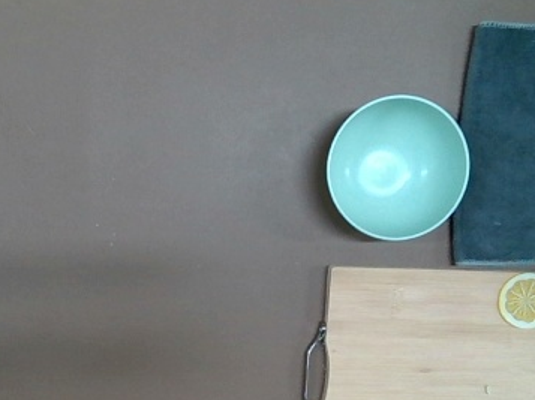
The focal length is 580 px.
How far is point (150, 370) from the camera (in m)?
0.616
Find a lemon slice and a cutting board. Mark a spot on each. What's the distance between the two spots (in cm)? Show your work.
Lemon slice: pixel (526, 297), depth ≈ 59.1 cm
Cutting board: pixel (436, 387), depth ≈ 60.7 cm
Difference in the image plane ≈ 12.8 cm
Depth difference = 60.7 - 59.1 = 1.6 cm
Straight-line distance = √(difference in the image plane² + depth difference²) = √(12.8² + 1.6²) = 12.9 cm
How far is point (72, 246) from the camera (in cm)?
59.7
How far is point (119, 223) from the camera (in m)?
0.593
